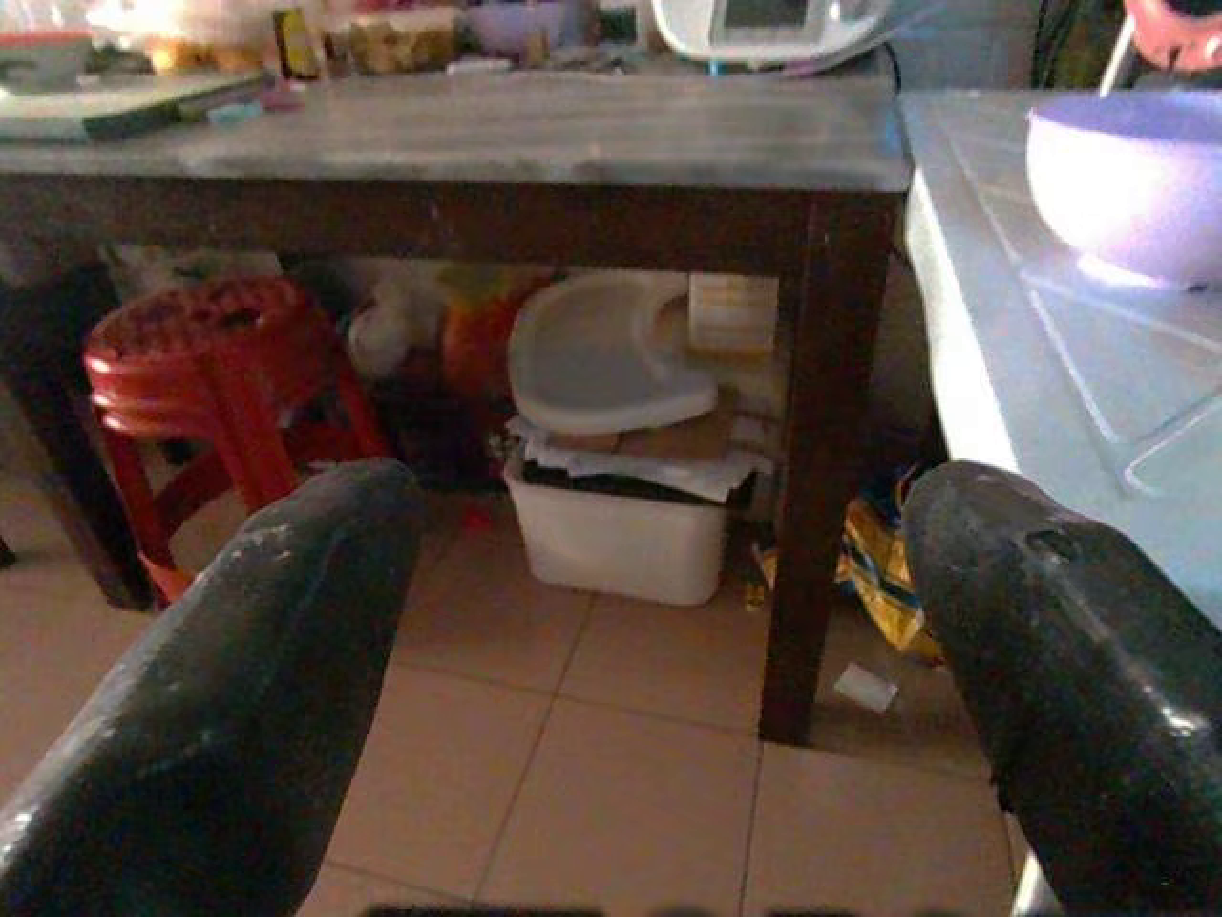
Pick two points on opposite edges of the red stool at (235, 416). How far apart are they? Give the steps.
Physical size: about 31.9 cm
Edges: (111, 467), (353, 370)
Size in the image = sqrt((353 - 111)^2 + (467 - 370)^2) = 261 px
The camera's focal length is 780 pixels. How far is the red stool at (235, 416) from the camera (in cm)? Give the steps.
Distance = focal length * physical size / size in the image = 780 * 31.9 / 261 = 95.3 cm
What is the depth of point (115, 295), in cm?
126.4
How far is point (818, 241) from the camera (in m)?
0.566
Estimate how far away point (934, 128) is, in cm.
60.8
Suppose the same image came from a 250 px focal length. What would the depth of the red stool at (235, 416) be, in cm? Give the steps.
Distance = focal length * physical size / size in the image = 250 * 31.9 / 261 = 30.6 cm
